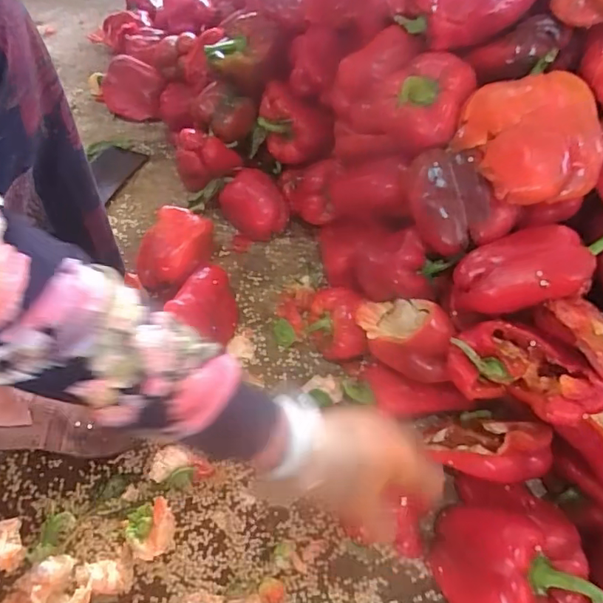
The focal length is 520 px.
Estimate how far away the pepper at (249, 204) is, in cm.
72.4
